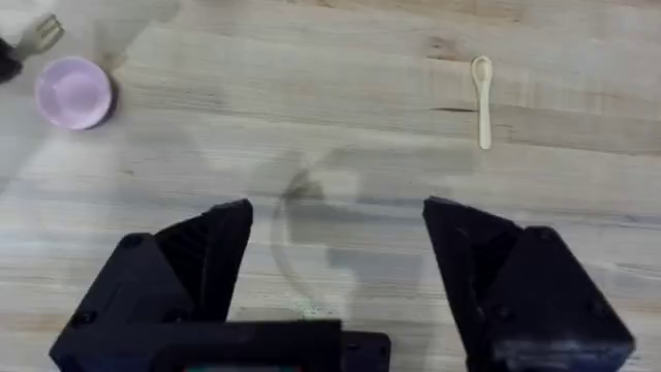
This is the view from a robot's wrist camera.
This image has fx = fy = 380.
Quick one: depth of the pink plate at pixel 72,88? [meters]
0.415
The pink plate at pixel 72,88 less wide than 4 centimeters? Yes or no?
no
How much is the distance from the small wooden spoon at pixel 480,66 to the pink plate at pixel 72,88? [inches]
18.4
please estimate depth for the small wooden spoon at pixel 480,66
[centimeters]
45.3
